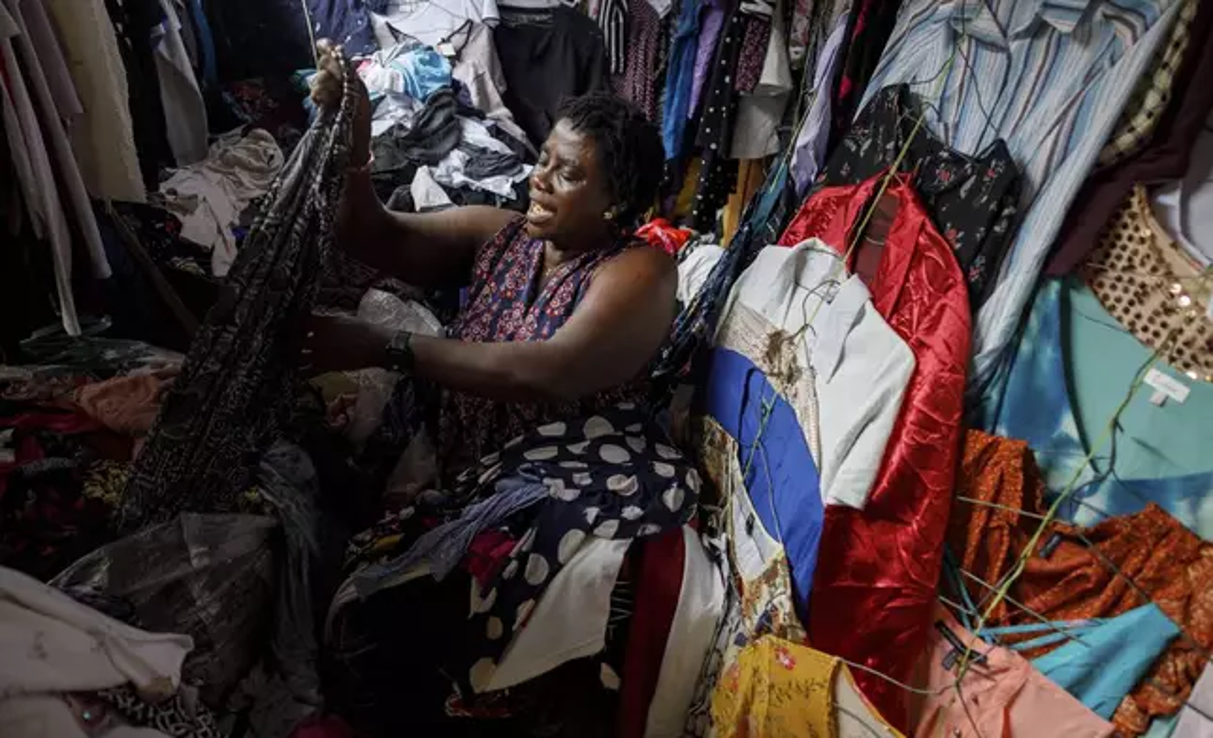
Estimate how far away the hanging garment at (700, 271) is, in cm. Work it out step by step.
Edge pixels: (721, 246), (683, 307)
Actual span ≈ 22.5 cm
Span in pixels = √((721 - 683)² + (307 - 246)²) = 72 px
Focal length ≈ 760 px
Depth = focal length × actual span / span in pixels = 760 × 22.5 / 72 = 237.5 cm
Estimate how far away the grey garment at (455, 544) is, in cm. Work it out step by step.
Edge pixels: (361, 598), (545, 485)
Actual span ≈ 37.1 cm
Span in pixels = √((545 - 361)² + (598 - 485)²) = 216 px
Depth = focal length × actual span / span in pixels = 760 × 37.1 / 216 = 130.5 cm
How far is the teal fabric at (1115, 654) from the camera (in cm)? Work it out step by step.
Edge pixels: (1153, 603), (1077, 698)
Actual span ≈ 18.3 cm
Span in pixels = √((1153 - 1077)² + (698 - 603)²) = 122 px
Depth = focal length × actual span / span in pixels = 760 × 18.3 / 122 = 114.0 cm
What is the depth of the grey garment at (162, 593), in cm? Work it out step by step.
Edge pixels: (67, 567), (235, 690)
Actual span ≈ 30.7 cm
Span in pixels = √((235 - 67)² + (690 - 567)²) = 208 px
Depth = focal length × actual span / span in pixels = 760 × 30.7 / 208 = 112.2 cm
